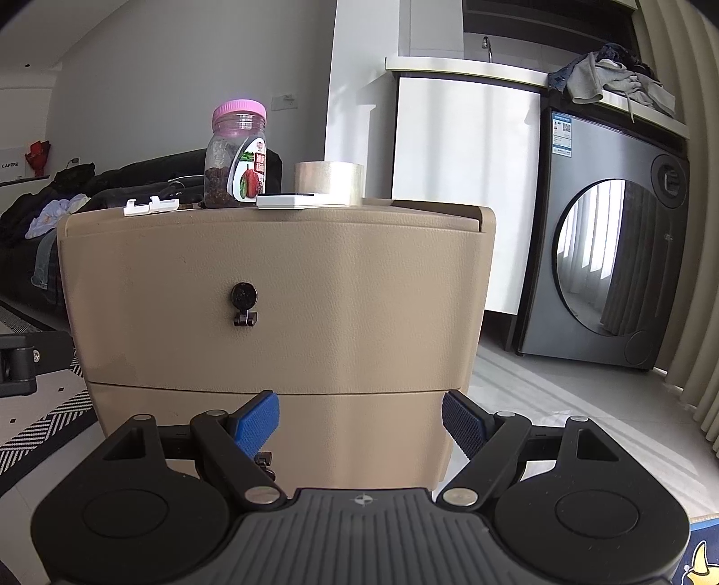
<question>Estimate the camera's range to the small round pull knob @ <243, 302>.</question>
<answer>About 25.3 centimeters.</answer>
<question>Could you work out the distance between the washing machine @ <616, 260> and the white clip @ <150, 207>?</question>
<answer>About 113.7 centimeters.</answer>
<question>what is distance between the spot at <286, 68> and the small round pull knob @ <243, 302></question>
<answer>About 183.3 centimeters.</answer>
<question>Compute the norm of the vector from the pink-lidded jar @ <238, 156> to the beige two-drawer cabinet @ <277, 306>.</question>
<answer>About 17.1 centimeters.</answer>
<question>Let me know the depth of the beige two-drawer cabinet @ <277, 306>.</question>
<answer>About 26.6 centimeters.</answer>
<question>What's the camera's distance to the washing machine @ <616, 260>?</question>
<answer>About 80.3 centimeters.</answer>
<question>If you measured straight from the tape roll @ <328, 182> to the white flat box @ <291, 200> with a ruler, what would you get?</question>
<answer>About 14.2 centimeters.</answer>
